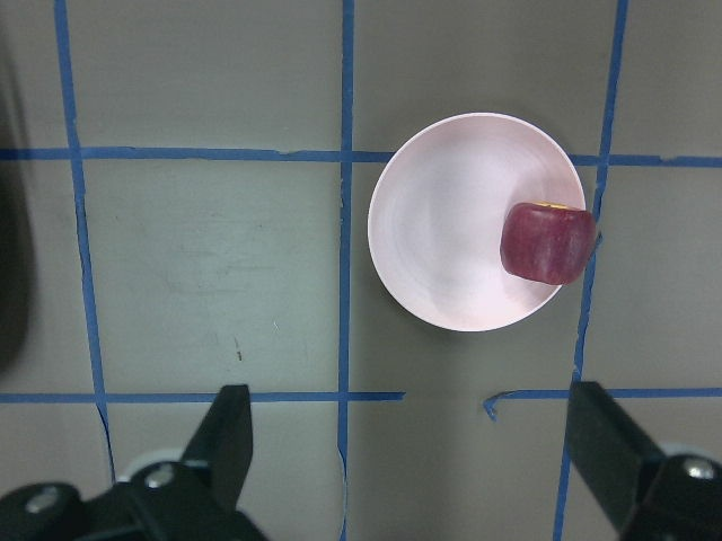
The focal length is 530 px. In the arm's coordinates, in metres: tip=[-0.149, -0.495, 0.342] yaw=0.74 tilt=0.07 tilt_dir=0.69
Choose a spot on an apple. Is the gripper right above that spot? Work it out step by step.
Apple: pixel (547, 237)
Going straight down, the gripper lands at: (365, 238)
Gap right in the picture ≈ 0.146 m
Gap up in the picture ≈ 0.004 m
Picture right, in the arm's axes = (cos(yaw), sin(yaw)) = (cos(0.74), sin(0.74)) = (0.738, 0.674)
Picture up, in the arm's axes = (-sin(yaw), cos(yaw)) = (-0.674, 0.738)
Move = gap right × picture right + gap up × picture up = 0.146 × (0.738, 0.674) + 0.004 × (-0.674, 0.738) = (0.105, 0.101) m
New position = tip + move = (-0.149, -0.495) + (0.105, 0.101) = (-0.044, -0.394) m
Length of the move = √(0.105² + 0.101²) = 0.146 m
Lined up (within 0.02 m)? 0.146 ≥ 0.02, so no
